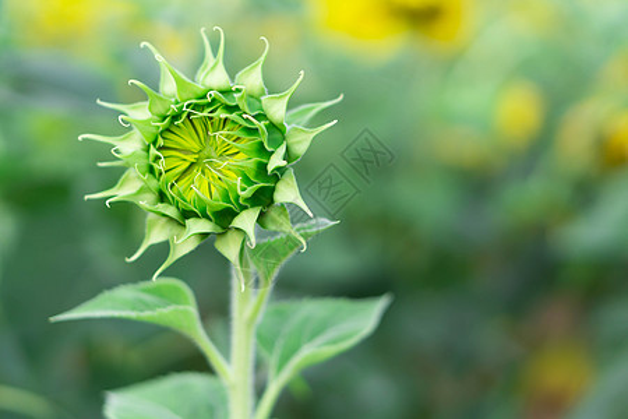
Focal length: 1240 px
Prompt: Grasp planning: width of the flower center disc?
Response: 2.9 cm

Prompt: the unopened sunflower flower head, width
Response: 8.1 cm

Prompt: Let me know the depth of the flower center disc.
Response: 40.0 cm

